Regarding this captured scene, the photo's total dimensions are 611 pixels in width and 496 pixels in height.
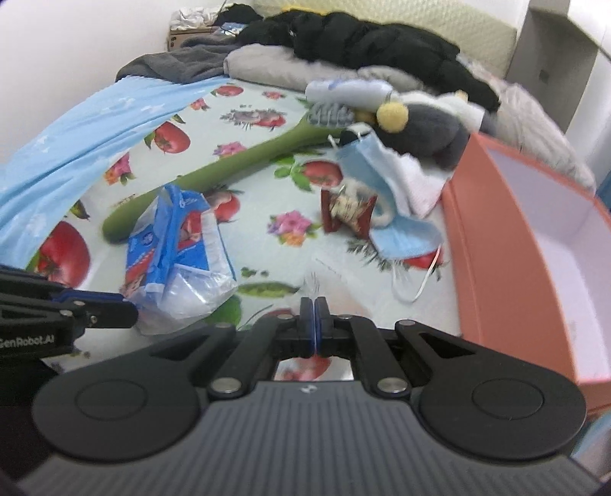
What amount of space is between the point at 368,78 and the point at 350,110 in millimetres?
208

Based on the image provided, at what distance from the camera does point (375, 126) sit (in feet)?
1.462

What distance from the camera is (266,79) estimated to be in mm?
636

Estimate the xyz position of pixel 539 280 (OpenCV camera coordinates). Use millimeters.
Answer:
(167, 32, 155)

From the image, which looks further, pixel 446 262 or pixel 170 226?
pixel 446 262

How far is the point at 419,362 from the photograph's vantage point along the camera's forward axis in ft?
0.220

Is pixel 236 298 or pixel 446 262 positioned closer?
pixel 236 298

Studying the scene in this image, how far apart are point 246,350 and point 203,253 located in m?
0.125

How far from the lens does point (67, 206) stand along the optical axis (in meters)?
0.271

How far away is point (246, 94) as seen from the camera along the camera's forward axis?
577 millimetres

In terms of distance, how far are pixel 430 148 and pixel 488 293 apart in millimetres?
301

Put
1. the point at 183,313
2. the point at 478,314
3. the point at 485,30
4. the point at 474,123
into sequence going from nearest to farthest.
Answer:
the point at 183,313, the point at 478,314, the point at 474,123, the point at 485,30

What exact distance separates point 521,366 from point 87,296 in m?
0.210

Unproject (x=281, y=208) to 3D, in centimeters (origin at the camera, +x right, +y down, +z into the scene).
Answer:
(-3.5, -3.3, 34.0)

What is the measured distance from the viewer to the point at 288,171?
1.305ft

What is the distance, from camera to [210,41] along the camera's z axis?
32.77 inches

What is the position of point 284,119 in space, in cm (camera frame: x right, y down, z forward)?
(-5.0, -22.6, 51.6)

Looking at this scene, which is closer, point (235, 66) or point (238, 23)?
point (235, 66)

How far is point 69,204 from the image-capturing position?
0.901 ft

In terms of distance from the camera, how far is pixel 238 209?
32.8 centimetres

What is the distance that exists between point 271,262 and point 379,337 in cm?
20.8

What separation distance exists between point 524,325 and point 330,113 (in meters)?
0.426

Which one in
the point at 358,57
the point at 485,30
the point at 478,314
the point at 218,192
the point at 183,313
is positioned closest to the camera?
the point at 183,313
